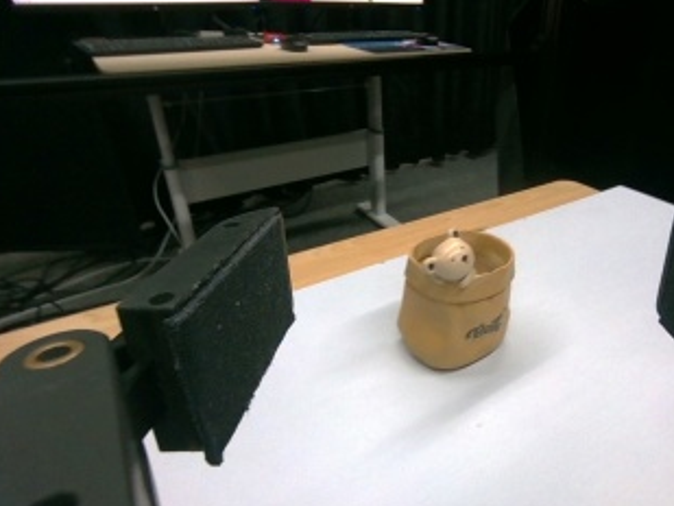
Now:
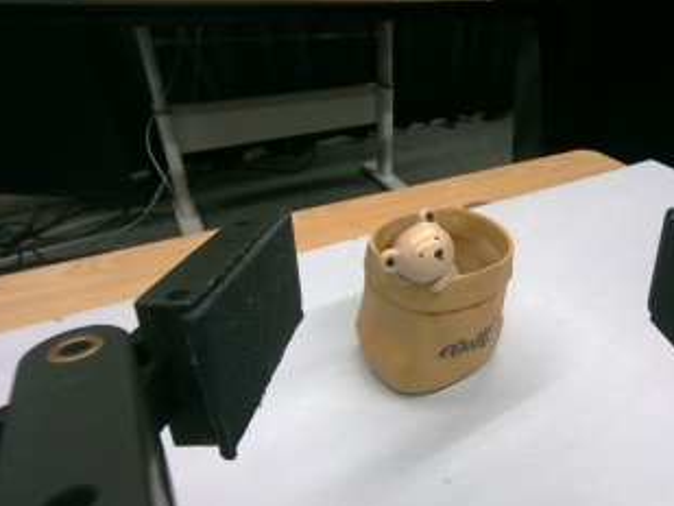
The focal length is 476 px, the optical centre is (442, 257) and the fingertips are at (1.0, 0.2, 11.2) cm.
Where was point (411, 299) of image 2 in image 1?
[444, 294]
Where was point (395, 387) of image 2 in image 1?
[433, 365]
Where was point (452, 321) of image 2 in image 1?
[474, 310]
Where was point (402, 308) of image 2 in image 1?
[437, 302]
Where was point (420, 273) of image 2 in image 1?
[451, 273]
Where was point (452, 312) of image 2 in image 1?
[474, 303]
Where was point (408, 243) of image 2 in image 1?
[442, 252]
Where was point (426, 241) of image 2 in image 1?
[455, 250]
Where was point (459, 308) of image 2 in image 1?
[478, 299]
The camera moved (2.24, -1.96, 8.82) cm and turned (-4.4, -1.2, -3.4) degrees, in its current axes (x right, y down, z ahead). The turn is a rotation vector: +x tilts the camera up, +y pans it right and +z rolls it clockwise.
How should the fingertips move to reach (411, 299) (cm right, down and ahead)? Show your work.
Same point in image 1: (444, 294)
Lens distortion: small
Without the rotation = (444, 294) rotated by (4.4, 1.2, 3.4) degrees = (453, 258)
Disparity in x = 453 − 411 = 42 px
Pixels from centre = 453 − 442 = 11 px
Depth = (focal length × move right − pixels from centre × move ahead) ÷ disparity = (476 × 2.24 − 11 × 8.82) ÷ 42 = (1066.24 − 97.02) ÷ 42 = 969.22 ÷ 42 = 23.1 cm
Right of the camera = (x − centre x) × depth ÷ focal length = (411 − 442) × 23.1 ÷ 476 = -1.5 cm
Down from the camera = (y − centre y) × depth ÷ focal length = (299 − 257) × 23.1 ÷ 476 = 2.0 cm
From the fingertips = (right, down, depth) − fingertips = (-1.5, 2.0, 23.1) − (1.0, 0.2, 11.2) = (-2.5, 1.8, 11.9) cm
Between the fingers? no
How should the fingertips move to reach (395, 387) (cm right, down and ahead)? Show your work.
Same point in image 1: (433, 365)
Lens distortion: small
Without the rotation = (433, 365) rotated by (4.4, 1.2, 3.4) degrees = (438, 327)
Disparity in y = 327 − 387 = -60 px
Pixels from centre = 327 − 257 = 70 px
Depth = (focal length × move down − pixels from centre × move ahead) ÷ disparity = (476 × (-1.96) − 70 × 8.82) ÷ (-60) = (-932.96 − 617.4) ÷ (-60) = -1550.36 ÷ (-60) = 25.8 cm
Right of the camera = (x − centre x) × depth ÷ focal length = (395 − 442) × 25.8 ÷ 476 = -2.5 cm
Down from the camera = (y − centre y) × depth ÷ focal length = (387 − 257) × 25.8 ÷ 476 = 7.0 cm
From the fingertips = (right, down, depth) − fingertips = (-2.5, 7.0, 25.8) − (1.0, 0.2, 11.2) = (-3.5, 6.8, 14.6) cm
Between the fingers? no
